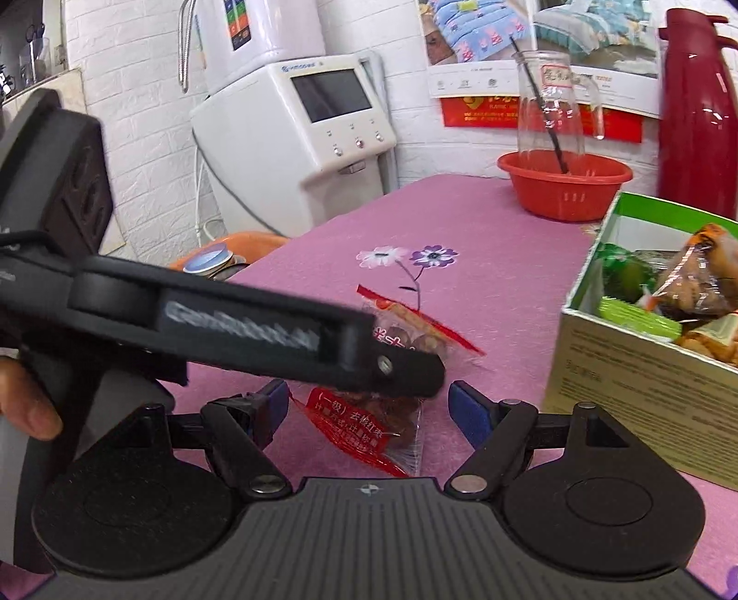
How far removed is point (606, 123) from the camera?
372 millimetres

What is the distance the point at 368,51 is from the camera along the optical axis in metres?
0.564

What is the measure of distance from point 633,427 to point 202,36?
36.85 inches

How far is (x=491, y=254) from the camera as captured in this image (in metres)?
0.322

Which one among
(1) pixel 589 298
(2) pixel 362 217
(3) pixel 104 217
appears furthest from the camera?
(2) pixel 362 217

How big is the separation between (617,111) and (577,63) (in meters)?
0.091

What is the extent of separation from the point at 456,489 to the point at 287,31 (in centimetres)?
69.7

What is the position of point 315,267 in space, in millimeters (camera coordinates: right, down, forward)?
(-60, -36, 365)

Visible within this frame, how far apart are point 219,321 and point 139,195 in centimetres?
92.2

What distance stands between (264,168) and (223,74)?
0.846 feet

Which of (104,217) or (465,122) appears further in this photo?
(465,122)

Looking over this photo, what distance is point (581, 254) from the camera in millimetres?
292

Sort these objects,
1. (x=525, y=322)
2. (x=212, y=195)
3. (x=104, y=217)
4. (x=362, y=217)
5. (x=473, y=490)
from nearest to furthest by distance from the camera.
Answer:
(x=473, y=490)
(x=104, y=217)
(x=525, y=322)
(x=362, y=217)
(x=212, y=195)

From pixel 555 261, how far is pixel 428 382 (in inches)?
9.53

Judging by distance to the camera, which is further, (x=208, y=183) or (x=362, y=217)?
(x=208, y=183)

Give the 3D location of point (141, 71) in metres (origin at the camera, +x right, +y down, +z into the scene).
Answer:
(-0.615, -0.613, 0.605)

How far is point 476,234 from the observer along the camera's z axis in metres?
0.365

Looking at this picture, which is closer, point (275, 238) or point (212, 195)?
point (275, 238)

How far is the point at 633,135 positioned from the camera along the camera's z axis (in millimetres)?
351

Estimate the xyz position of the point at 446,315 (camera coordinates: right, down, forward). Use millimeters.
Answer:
(56, 11, 253)

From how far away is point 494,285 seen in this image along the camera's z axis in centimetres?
27.6

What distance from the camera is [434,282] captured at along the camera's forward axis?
29.7 centimetres

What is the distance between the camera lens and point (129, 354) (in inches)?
3.85
